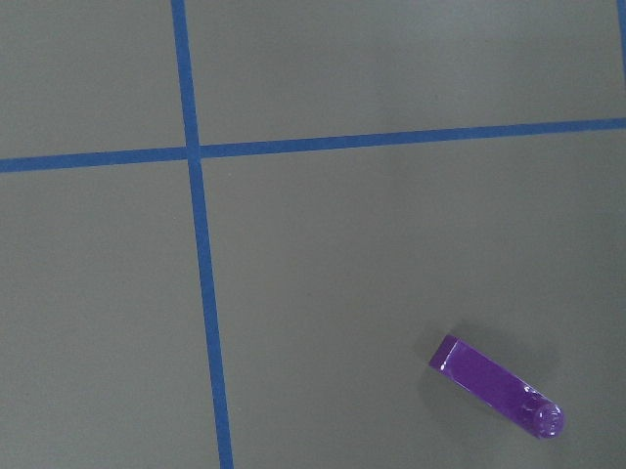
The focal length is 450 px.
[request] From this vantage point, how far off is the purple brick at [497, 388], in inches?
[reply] 14.3 in.
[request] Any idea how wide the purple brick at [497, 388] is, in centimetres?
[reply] 3.1 cm.
